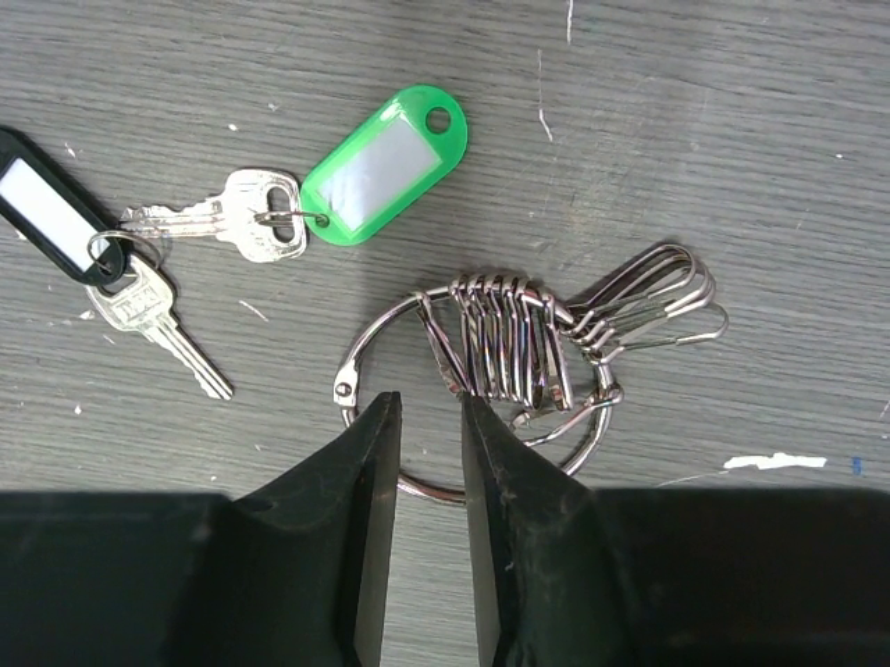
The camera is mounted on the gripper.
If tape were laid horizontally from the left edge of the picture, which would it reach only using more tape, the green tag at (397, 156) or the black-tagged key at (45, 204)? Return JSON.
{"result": "the green tag"}
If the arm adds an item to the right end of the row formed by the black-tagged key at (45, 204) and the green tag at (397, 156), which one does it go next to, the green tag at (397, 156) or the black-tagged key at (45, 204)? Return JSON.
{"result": "the green tag"}
